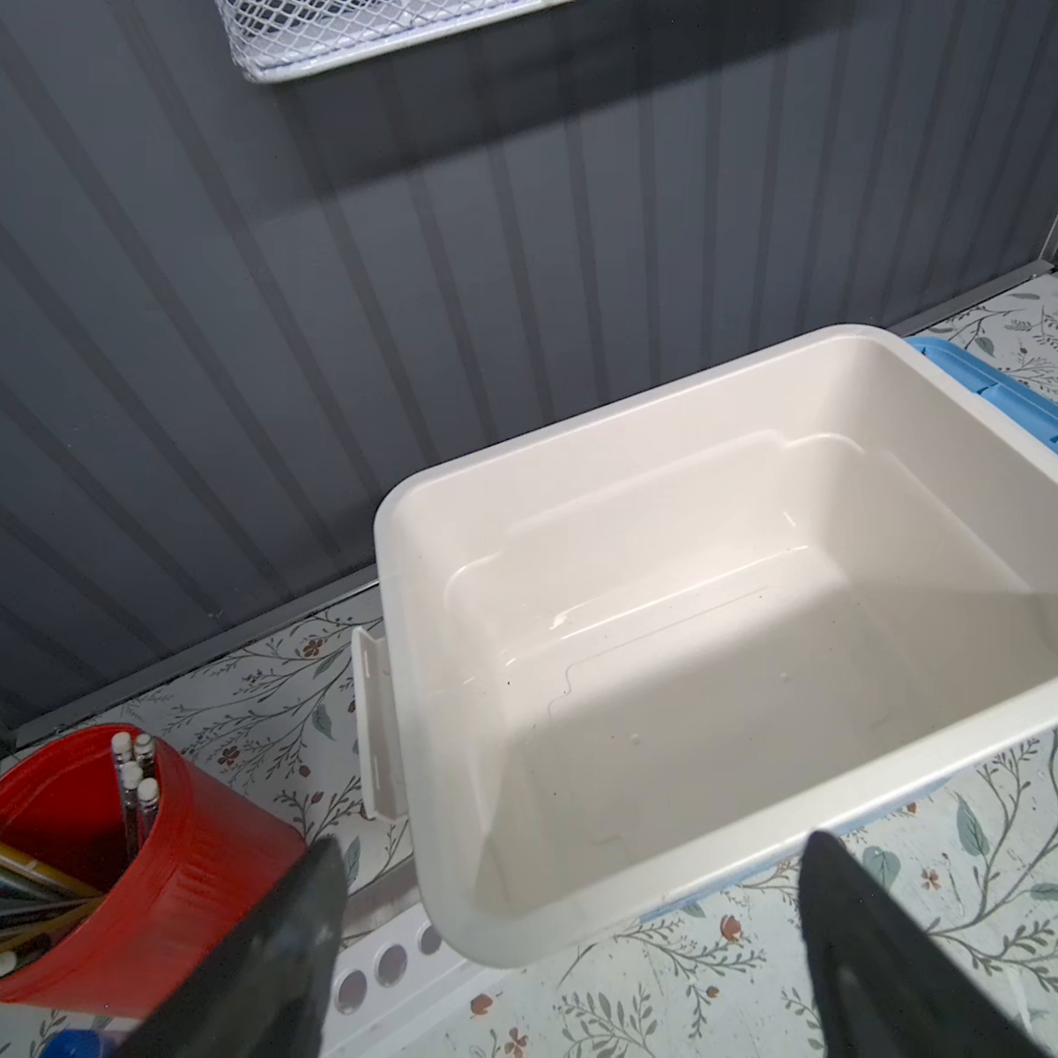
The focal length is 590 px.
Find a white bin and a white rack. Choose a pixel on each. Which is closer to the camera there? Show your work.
White bin: at (759, 592), depth ≈ 45.7 cm
White rack: at (289, 38), depth ≈ 22.8 cm
Compare the depths: 22.8 < 45.7
Answer: white rack
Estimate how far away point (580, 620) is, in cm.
45.0
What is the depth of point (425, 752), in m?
0.238
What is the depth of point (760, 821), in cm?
20.6
